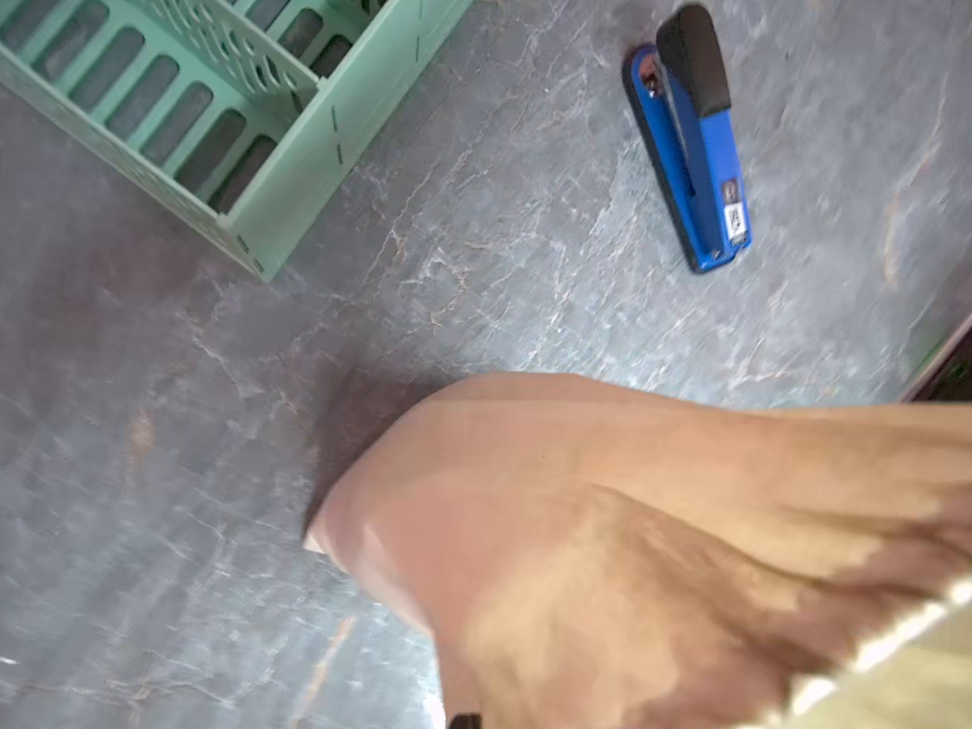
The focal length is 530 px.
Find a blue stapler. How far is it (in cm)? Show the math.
Position in the image: (677, 72)
Edge pixels: (649, 152), (731, 128)
Span in pixels = sqrt((731 - 649)^2 + (152 - 128)^2) = 85 px
Physical span: about 5.6 cm
Distance from the camera = focal length * physical span / span in pixels = 530 * 5.6 / 85 = 34.9 cm
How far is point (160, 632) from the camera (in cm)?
32.5
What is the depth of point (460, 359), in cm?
36.1
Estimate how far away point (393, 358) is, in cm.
35.3
